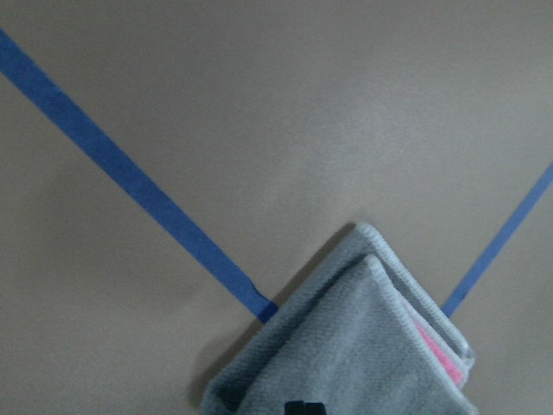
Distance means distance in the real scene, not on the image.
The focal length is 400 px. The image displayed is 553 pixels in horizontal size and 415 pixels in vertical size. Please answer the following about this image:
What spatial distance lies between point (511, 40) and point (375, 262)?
15.2 centimetres

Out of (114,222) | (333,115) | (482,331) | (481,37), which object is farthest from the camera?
(482,331)

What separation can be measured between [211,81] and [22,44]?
0.219 feet

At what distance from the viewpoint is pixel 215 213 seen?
0.171 metres

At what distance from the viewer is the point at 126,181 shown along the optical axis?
15.6 centimetres

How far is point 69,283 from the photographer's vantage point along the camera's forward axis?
0.500 feet

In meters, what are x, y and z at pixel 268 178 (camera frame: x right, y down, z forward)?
(-0.004, -0.014, 0.178)

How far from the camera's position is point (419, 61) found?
0.665 feet

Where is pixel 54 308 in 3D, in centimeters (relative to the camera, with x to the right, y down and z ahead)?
(-8.4, 3.7, 15.1)

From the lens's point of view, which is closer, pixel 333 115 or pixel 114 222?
pixel 114 222

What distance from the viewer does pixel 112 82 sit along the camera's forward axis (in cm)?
15.0

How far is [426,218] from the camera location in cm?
21.6

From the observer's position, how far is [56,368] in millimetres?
154

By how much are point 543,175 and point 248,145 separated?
19.2 centimetres

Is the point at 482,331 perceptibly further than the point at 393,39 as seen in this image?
Yes

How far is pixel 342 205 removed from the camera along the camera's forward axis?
0.195m

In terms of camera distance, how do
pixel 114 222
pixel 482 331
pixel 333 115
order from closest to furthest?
pixel 114 222, pixel 333 115, pixel 482 331

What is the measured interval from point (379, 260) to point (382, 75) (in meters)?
0.090

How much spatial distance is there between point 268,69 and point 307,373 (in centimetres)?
13.3

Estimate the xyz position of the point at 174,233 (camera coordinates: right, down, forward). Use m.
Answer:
(-0.042, 0.010, 0.166)

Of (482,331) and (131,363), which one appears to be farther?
(482,331)

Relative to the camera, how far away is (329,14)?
181 millimetres

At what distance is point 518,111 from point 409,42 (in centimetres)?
8.7
